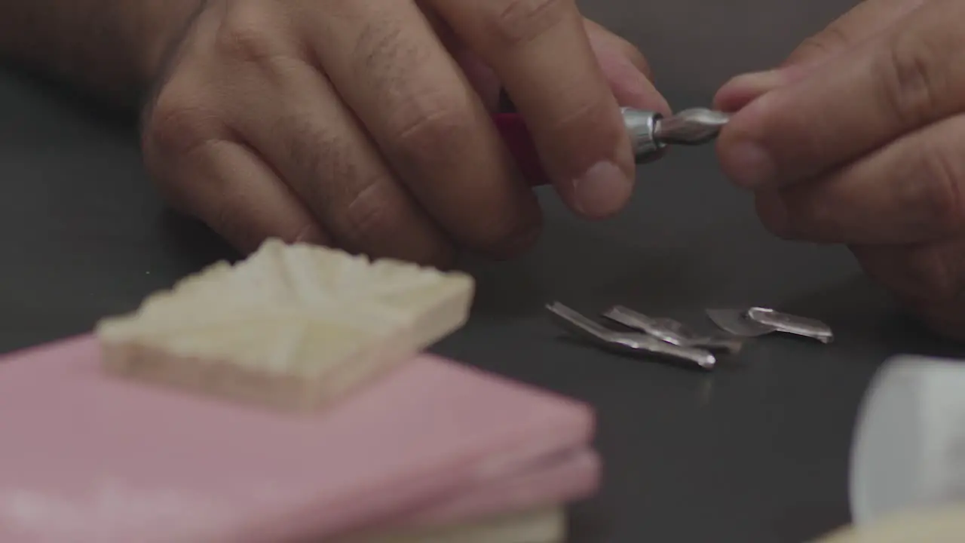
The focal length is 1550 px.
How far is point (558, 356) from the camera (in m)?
0.31
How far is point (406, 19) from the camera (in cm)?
32.4
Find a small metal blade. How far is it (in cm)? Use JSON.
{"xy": [627, 339], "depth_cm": 30.8}
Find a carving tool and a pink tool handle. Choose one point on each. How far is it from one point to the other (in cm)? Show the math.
Carving tool: at (638, 133), depth ≈ 33.4 cm
Pink tool handle: at (521, 147), depth ≈ 34.1 cm
Offset across the image ≈ 2.5 cm
Depth offset = 34.1 − 33.4 = 0.7 cm
Straight-line distance = √(offset across the image² + depth offset²) = √(2.5² + 0.7²) = 2.6 cm
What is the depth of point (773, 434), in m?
0.28
